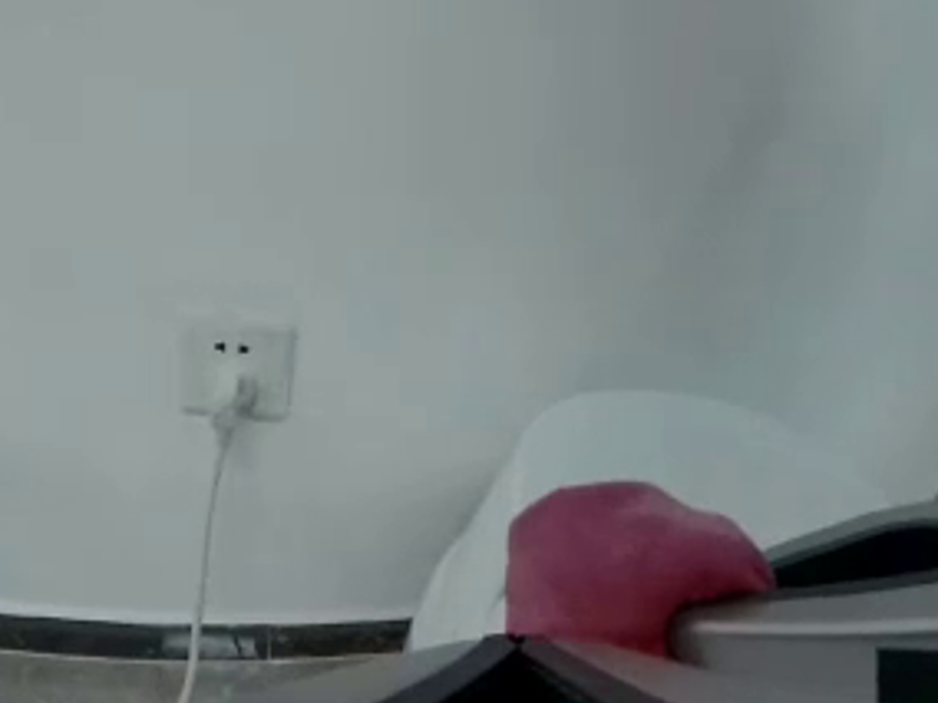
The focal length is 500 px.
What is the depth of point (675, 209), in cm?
38.2
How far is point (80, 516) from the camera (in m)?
0.371
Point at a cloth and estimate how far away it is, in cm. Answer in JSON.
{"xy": [606, 562], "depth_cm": 13.3}
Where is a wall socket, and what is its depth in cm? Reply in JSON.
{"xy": [216, 344], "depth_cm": 32.6}
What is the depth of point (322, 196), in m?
0.300
